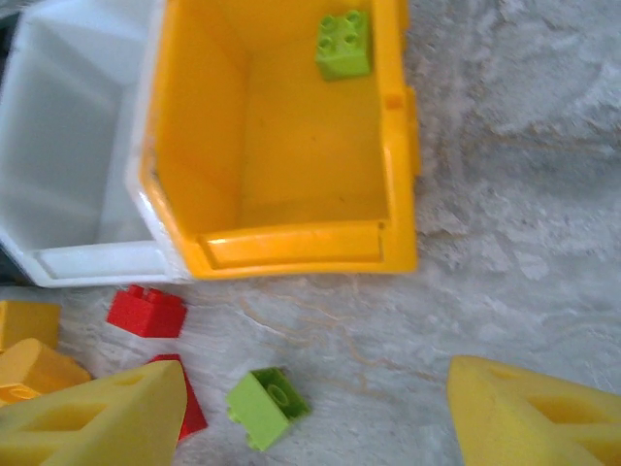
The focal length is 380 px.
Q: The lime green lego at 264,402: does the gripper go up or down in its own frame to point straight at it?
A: down
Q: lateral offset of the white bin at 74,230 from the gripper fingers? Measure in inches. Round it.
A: 7in left
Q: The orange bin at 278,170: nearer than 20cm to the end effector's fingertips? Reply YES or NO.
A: YES
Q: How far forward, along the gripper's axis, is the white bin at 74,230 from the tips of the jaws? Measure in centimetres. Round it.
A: ~17cm
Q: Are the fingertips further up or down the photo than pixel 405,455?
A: up
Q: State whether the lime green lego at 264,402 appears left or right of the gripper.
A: left
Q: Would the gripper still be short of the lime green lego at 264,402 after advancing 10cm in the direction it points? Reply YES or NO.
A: NO
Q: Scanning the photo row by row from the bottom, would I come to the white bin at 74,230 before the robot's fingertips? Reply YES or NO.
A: NO
